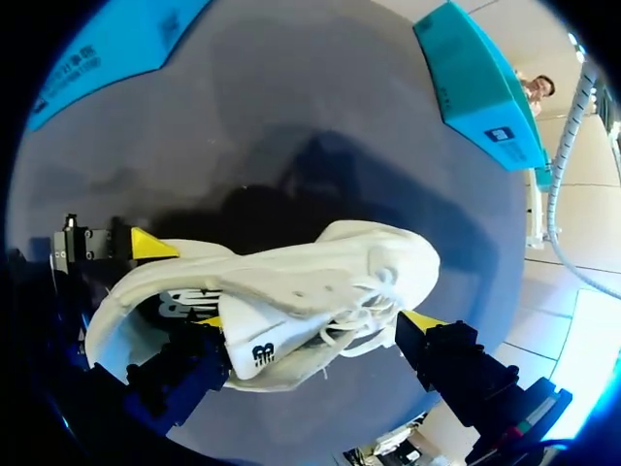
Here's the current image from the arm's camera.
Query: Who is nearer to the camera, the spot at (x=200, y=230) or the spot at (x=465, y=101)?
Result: The spot at (x=200, y=230)
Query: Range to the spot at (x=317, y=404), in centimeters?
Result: 21.0 centimetres
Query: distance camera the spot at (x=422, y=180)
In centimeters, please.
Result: 24.1 centimetres
